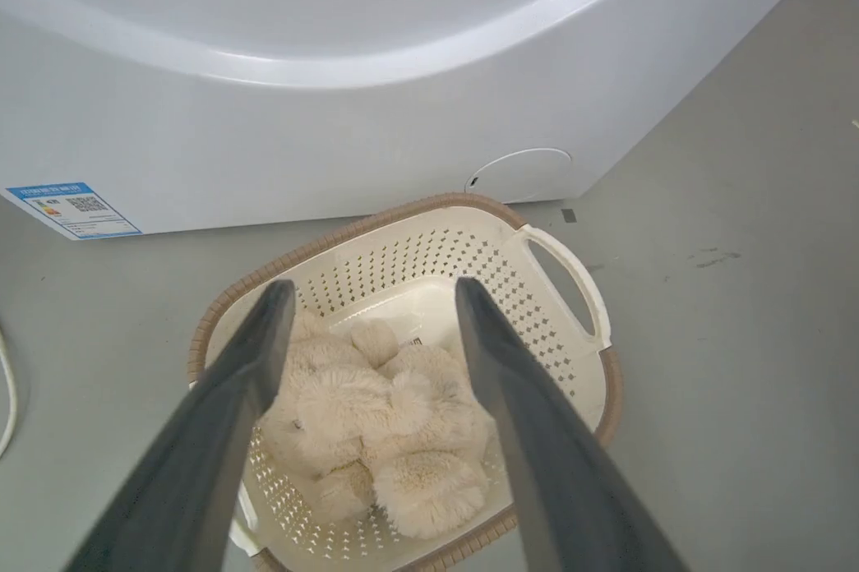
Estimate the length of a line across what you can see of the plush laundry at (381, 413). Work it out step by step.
True size: about 14.9 cm
Edge pixels: (365, 511), (395, 335)
Size in pixels = sqrt((395 - 365)^2 + (511 - 335)^2) = 179 px
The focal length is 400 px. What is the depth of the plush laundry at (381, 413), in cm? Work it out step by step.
Depth = focal length * true size / size in pixels = 400 * 14.9 / 179 = 33.3 cm
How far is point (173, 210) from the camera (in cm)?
41.5
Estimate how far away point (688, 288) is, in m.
0.511
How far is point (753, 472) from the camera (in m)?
0.431
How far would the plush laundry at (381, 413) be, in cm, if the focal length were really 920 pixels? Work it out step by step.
Depth = focal length * true size / size in pixels = 920 * 14.9 / 179 = 76.6 cm
